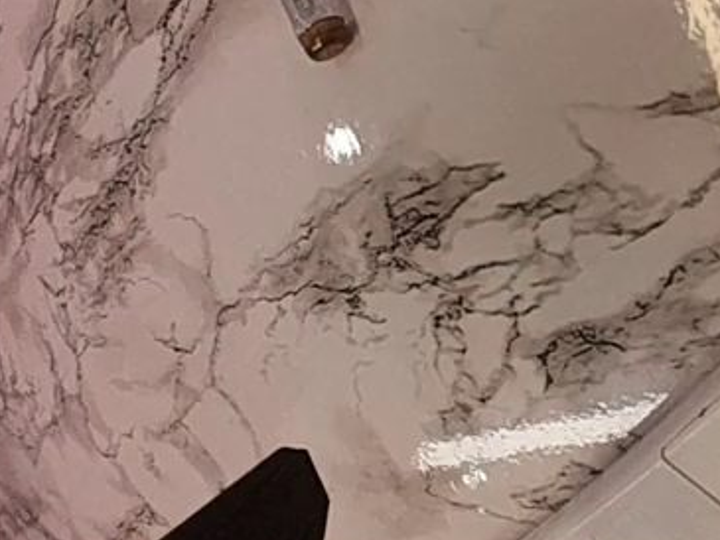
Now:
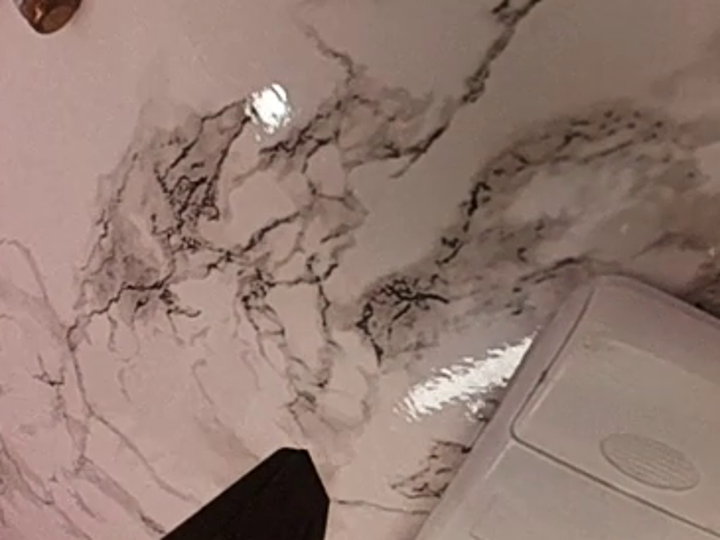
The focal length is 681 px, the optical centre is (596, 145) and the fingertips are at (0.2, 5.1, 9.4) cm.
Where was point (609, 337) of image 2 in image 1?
out of view
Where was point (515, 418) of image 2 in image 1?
[668, 443]
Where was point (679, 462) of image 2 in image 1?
out of view
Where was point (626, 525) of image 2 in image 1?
out of view
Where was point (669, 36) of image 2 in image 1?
out of view
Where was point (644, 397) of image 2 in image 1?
out of view
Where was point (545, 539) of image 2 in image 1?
out of view
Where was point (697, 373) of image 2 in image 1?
out of view
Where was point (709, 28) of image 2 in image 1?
out of view
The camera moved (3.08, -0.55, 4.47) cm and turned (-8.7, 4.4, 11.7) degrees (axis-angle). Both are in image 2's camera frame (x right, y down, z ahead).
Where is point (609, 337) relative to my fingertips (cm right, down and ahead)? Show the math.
Same point in image 1: out of view, so can't triangulate
Depth ≈ 10.2 cm
Right of the camera = (x - centre x) · depth / focal length = (609 - 596) · 10.2 / 681 = 0.2 cm
Down from the camera = (y - centre y) · depth / focal length = (337 - 145) · 10.2 / 681 = 2.9 cm
From the fingertips = (right, down, depth) - fingertips = (0.2, 2.9, 10.2) - (0.2, 5.1, 9.4) = (0.0, -2.2, 0.8) cm
Would the fingertips close on that exact spot? no
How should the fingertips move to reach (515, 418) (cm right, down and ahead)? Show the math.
Same point in image 1: (668, 443)
Lens distortion: too large to triangulate
Depth ≈ 11.3 cm
Right of the camera ≈ -1.4 cm
Down from the camera ≈ 4.8 cm
From the fingertips = (right, down, depth) - fingertips = (-1.4, 4.8, 11.3) - (0.2, 5.1, 9.4) = (-1.6, -0.3, 1.9) cm
Would the fingertips close on that exact spot? no
